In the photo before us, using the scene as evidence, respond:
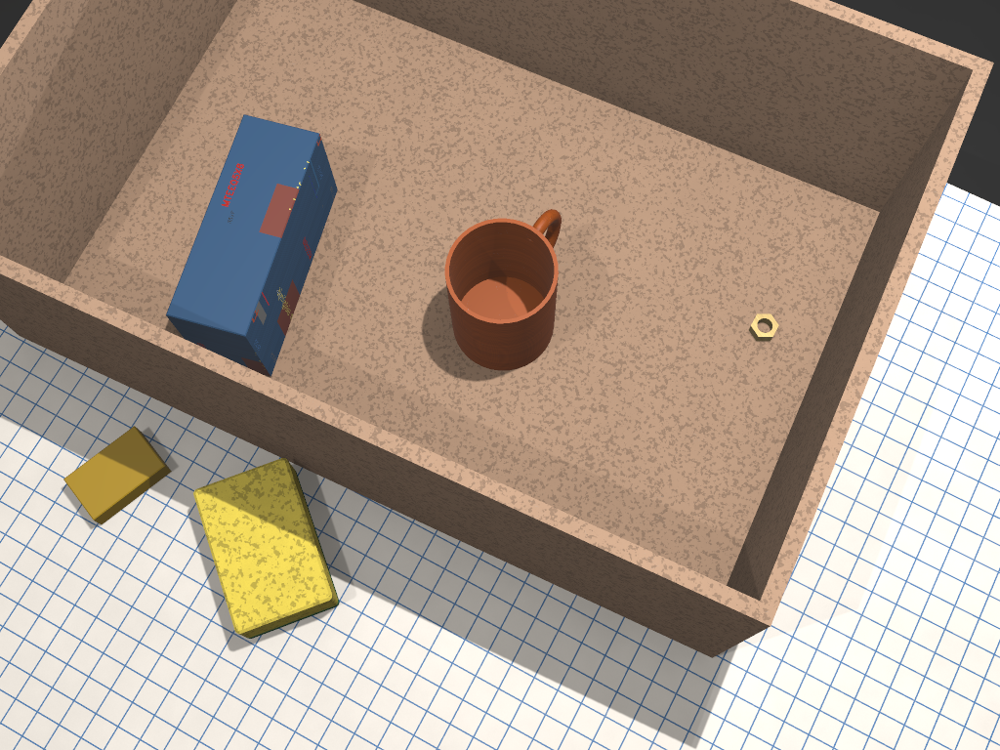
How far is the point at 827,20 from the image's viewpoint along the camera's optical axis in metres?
0.821

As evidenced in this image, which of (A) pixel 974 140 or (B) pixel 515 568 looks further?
(A) pixel 974 140

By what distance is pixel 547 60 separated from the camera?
1.023 meters

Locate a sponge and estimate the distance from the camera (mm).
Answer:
(266, 549), 894 mm

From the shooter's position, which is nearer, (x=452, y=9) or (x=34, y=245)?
(x=34, y=245)

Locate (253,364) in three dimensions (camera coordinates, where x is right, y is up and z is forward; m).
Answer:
(-0.191, 0.008, 0.952)

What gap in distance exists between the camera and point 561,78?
1040mm

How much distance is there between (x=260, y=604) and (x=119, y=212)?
0.358 m

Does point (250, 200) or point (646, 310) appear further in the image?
point (646, 310)

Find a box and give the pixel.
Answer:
(117,476)

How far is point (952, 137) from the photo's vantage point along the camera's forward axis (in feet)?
2.582

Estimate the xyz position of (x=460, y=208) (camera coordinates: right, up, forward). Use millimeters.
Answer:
(-33, 137, 1015)

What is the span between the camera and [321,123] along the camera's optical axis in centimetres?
104.0

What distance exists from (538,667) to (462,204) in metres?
0.378

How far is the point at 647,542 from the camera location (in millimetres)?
929

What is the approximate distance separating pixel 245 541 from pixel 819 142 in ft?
1.746

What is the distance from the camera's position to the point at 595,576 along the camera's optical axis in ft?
2.652

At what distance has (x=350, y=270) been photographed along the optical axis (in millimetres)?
1000

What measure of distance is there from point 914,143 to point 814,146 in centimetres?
8.5
